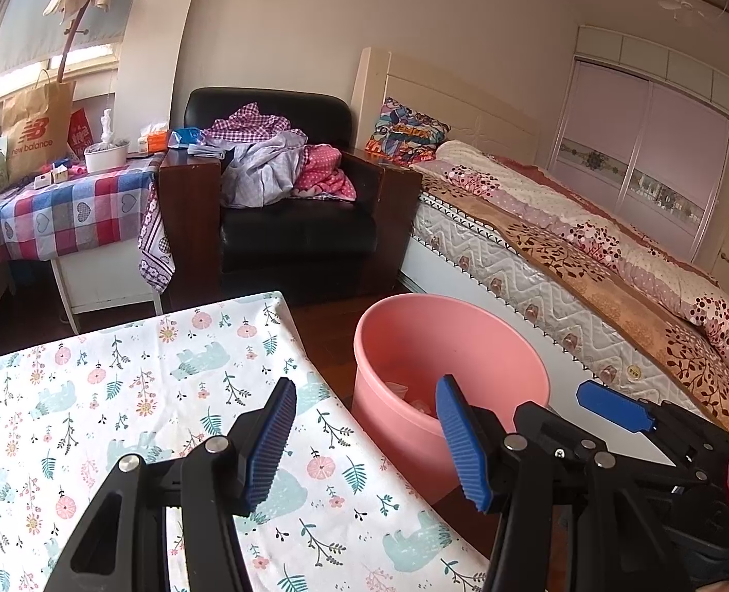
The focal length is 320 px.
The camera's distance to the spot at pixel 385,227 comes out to 1.184 m.
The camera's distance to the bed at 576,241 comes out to 0.920 m.
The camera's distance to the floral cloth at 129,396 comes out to 0.230 m.
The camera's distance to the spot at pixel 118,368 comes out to 0.249 m.
